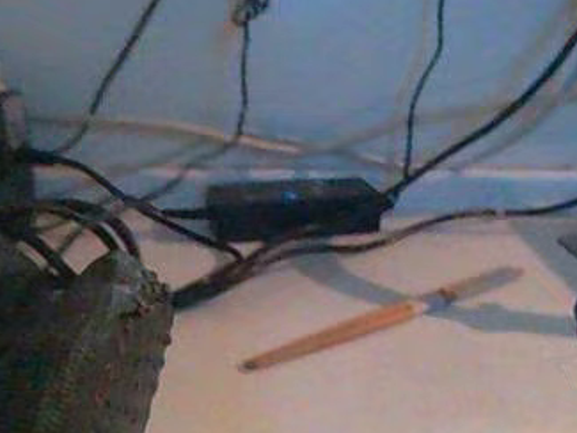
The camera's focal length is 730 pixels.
Operator: How far is the thin wooden-handled utensil at 371,322 from me, looking through this camera? Report lengths in centimetres.
Robot: 43.0
Operator: How far is the spot at pixel 295,249 from me, looking through this camera? Report lengths in centimetres.
Robot: 53.2
Operator: How far is the spot at pixel 423,430 from me, looking through this camera? Report lengths in centimetres.
Robot: 33.2
Operator: How far is the spot at pixel 375,274 from me, looking through this camera? Report lengths in centimetres.
Robot: 50.1
Operator: How far is the spot at pixel 402,346 from me, looking through this camera? Report lengths in centimetres.
Robot: 40.8
Operator: How far is the spot at pixel 221,373 from me, looking through this camera? Report lengths in centimetres.
Robot: 37.6
Operator: How far is the thin wooden-handled utensil at 371,322 away from the spot at pixel 423,430? Report lengths in centimetres.
Robot: 10.6
Operator: How far is the spot at pixel 221,373 located from the spot at pixel 375,274? Report lengths in centimetres.
Robot: 16.3
